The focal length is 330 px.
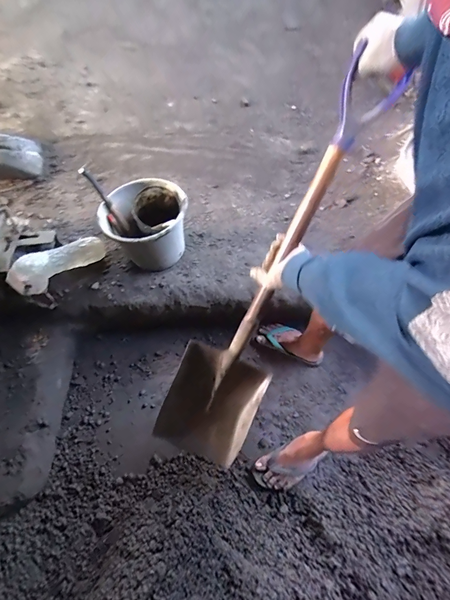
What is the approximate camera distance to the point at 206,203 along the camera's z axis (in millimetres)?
1253

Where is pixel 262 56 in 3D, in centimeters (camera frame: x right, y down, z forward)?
(19.4, -125.6, 168.1)

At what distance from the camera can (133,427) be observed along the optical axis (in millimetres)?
1042

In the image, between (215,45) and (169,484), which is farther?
(215,45)

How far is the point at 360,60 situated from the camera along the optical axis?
56.5cm

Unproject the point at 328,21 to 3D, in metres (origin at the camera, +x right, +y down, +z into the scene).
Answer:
(0.584, -1.576, 1.845)

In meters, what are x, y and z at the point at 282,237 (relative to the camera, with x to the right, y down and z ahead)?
(0.126, -0.136, 0.709)

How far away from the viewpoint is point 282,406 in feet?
3.607

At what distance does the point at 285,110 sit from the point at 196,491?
1592 mm

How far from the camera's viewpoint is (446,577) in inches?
30.36

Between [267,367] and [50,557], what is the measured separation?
0.800 metres

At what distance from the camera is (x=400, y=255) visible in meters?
0.578

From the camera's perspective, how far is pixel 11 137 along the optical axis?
4.252 feet

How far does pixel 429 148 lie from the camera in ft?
0.662

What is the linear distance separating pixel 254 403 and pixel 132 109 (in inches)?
54.86

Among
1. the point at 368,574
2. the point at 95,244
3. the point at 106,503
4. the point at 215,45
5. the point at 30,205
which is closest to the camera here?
the point at 368,574

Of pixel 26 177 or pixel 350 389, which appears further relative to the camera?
pixel 26 177

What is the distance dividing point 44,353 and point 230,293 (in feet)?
1.993

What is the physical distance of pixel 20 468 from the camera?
863mm

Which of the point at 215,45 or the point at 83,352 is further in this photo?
the point at 215,45

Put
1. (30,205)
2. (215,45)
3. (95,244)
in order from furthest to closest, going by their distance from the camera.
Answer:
(215,45) > (30,205) > (95,244)

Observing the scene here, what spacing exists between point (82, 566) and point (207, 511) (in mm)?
338

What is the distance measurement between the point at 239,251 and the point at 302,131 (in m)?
0.742
